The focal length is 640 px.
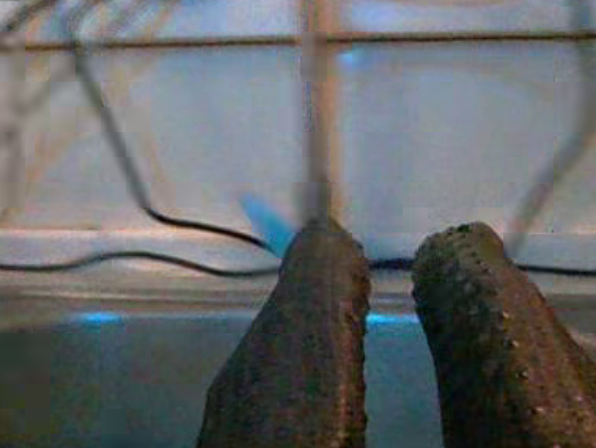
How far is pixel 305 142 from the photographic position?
1.574 feet

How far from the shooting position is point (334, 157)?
53.2cm

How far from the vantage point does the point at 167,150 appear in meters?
0.55

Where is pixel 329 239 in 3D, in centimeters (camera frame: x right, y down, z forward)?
(0.5, 0.2, 9.5)

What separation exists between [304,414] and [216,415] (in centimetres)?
1.0

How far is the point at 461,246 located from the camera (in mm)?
90

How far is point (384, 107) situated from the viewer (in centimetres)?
51.9

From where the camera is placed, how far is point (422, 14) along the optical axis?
1.562 ft

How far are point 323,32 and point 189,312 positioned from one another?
0.24 m

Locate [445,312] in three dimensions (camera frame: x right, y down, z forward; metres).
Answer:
(0.020, 0.012, 0.083)

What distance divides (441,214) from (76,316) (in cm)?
29.9

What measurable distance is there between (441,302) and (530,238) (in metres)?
0.46

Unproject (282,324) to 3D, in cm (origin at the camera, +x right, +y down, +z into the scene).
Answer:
(-0.2, 1.1, 7.3)

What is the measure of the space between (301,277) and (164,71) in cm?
48.7

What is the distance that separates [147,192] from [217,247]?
0.08m

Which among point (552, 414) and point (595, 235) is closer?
point (552, 414)

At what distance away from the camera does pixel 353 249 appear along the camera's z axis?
94mm

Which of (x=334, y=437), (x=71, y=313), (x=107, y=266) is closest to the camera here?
(x=334, y=437)

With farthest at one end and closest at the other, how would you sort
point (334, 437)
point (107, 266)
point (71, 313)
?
point (107, 266) → point (71, 313) → point (334, 437)

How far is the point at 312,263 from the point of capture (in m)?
0.09

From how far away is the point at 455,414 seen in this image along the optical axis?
0.240 ft

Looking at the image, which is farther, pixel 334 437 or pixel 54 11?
pixel 54 11
